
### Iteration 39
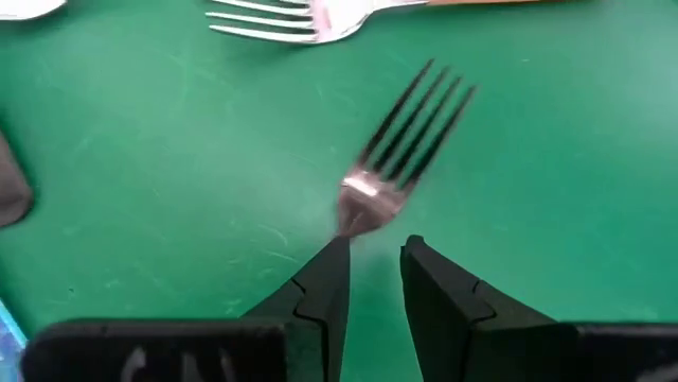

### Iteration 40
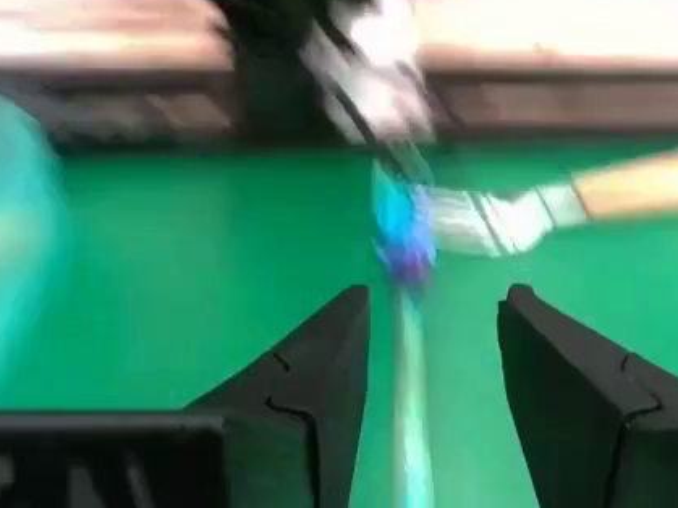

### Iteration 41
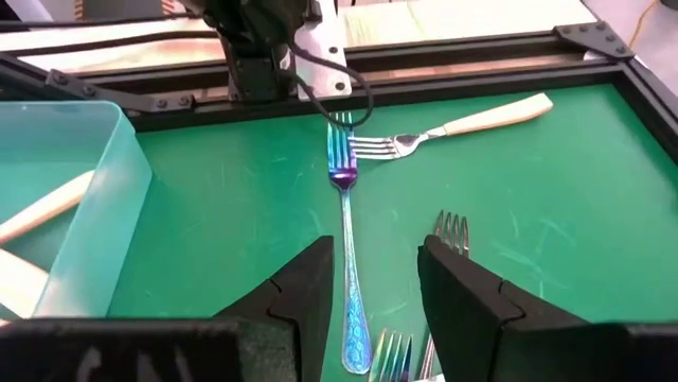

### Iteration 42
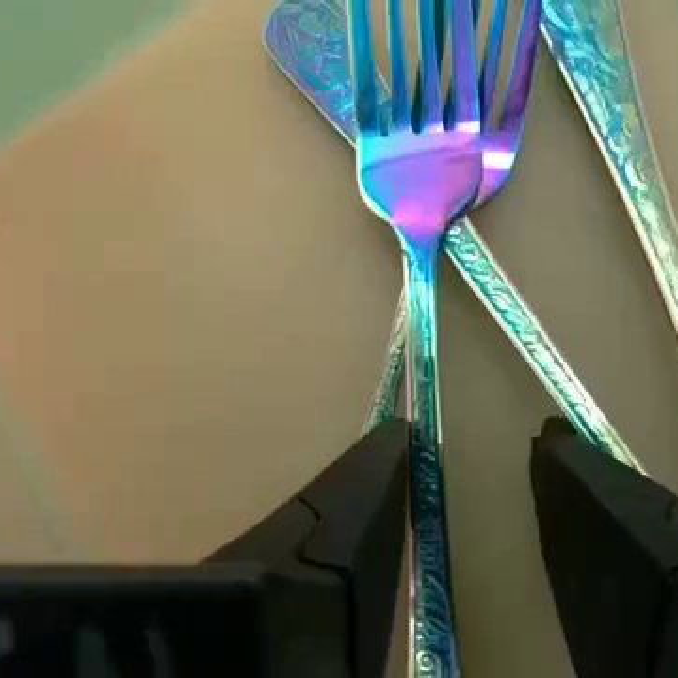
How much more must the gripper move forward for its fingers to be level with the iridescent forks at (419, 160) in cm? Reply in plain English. 1.8 centimetres or so.
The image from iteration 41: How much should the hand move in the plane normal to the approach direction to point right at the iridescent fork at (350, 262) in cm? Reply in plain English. Roughly 0.6 centimetres to the left and 8.5 centimetres down.
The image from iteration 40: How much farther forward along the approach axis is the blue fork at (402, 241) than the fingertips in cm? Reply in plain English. The blue fork at (402, 241) is 15.0 centimetres ahead.
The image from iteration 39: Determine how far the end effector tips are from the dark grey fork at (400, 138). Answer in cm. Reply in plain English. Close to 5.5 centimetres.
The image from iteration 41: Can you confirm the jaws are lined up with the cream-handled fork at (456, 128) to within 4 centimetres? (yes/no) no
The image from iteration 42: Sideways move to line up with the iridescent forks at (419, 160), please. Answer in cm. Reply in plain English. Maybe 1.0 centimetres to the left.
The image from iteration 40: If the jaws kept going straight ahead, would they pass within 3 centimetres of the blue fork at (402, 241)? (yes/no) no
